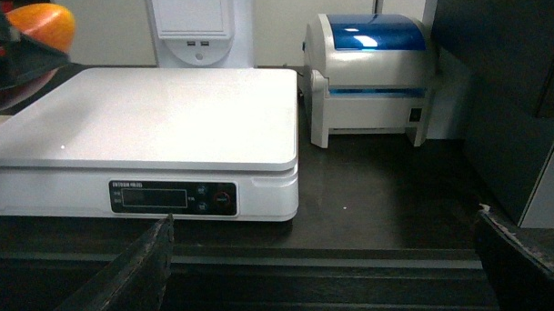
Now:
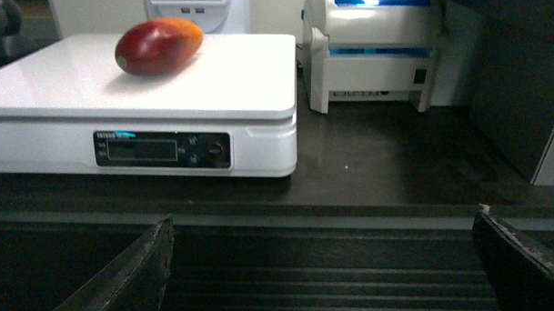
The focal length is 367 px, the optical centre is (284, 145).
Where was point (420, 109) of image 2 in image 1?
[416, 144]
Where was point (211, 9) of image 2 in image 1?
[216, 42]
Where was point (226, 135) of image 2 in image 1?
[233, 184]
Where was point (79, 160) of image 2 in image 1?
[95, 206]
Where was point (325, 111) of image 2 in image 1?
[325, 146]
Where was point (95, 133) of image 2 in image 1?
[111, 182]
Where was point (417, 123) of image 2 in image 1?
[412, 158]
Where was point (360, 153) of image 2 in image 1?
[358, 191]
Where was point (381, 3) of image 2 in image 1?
[379, 46]
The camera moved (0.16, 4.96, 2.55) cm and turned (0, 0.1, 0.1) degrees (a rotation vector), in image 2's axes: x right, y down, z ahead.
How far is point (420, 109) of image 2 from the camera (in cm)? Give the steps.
In image 1: (416, 144)
Lens distortion: small
Corrected for the turn = (416, 144) rotated by (0, -0.1, -0.1) degrees = (415, 144)
Disparity in y = 144 - 109 = 35 px
Pixels from centre = 144 - 145 = -1 px
Depth = (focal length × move down - pixels from centre × move ahead) / disparity = (367 × 4.96 - (-1) × 2.55) / 35 = (1820.32 - (-2.55)) / 35 = 1822.87 / 35 = 52.1 cm
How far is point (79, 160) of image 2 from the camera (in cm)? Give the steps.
In image 1: (95, 206)
Lens distortion: small
Corrected for the turn = (95, 206) rotated by (0, -0.1, -0.1) degrees = (94, 206)
Disparity in y = 206 - 160 = 46 px
Pixels from centre = 206 - 145 = 61 px
Depth = (focal length × move down - pixels from centre × move ahead) / disparity = (367 × 4.96 - 61 × 2.55) / 46 = (1820.32 - 155.55) / 46 = 1664.77 / 46 = 36.2 cm
